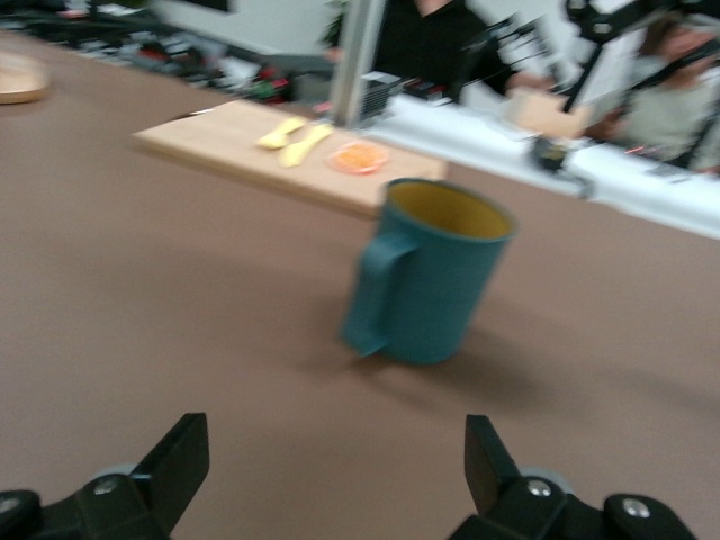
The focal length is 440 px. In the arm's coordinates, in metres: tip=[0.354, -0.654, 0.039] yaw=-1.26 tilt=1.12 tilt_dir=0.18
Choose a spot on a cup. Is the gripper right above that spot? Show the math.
Cup: at (429, 261)
Where the gripper would land: (315, 507)
Offset right in the picture ≈ 0.042 m
Offset up in the picture ≈ 0.102 m
Picture right, in the arm's axes = (cos(yaw), sin(yaw)) = (cos(-1.26), sin(-1.26)) = (0.306, -0.952)
Picture up, in the arm's axes = (-sin(yaw), cos(yaw)) = (0.952, 0.306)
Move = offset right × picture right + offset up × picture up = 0.042 × (0.306, -0.952) + 0.102 × (0.952, 0.306) = (0.110, -0.009) m
New position = tip + move = (0.354, -0.654) + (0.110, -0.009) = (0.464, -0.663) m
Length of the move = √(0.110² + (-0.009)²) = 0.110 m
Lined up (within 0.02 m)? 0.110 ≥ 0.02, so no
